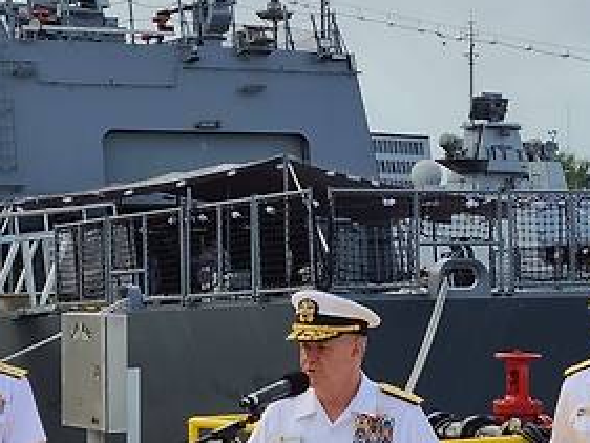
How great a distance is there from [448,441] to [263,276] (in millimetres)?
7697

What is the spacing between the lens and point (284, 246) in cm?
1590

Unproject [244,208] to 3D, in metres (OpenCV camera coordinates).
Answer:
(-0.45, -0.11, 19.30)

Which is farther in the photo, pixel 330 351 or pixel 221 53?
pixel 221 53

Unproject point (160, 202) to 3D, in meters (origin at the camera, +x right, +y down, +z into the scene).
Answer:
(-1.33, -0.19, 21.23)

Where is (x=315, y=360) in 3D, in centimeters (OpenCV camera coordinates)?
(5, 35, 537)

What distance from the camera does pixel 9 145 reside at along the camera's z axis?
24.2 metres

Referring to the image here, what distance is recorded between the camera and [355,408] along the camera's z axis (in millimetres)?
5363

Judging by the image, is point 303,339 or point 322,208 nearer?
point 303,339

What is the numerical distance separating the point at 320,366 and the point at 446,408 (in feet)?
32.9

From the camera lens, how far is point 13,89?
2431 centimetres

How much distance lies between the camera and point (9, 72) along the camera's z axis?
2430 cm

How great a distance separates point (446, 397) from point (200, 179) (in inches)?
208

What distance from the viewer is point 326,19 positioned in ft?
86.9

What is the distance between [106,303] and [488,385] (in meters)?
3.99

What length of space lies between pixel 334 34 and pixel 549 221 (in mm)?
10486

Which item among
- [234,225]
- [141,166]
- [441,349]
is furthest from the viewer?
[141,166]

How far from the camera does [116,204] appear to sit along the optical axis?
20143 mm

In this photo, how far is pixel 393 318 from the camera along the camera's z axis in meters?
15.0

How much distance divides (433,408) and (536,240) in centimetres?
169

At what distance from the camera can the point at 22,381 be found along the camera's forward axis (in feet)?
21.3

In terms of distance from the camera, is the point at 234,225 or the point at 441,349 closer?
the point at 441,349

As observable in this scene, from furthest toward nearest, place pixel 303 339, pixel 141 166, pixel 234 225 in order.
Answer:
pixel 141 166
pixel 234 225
pixel 303 339
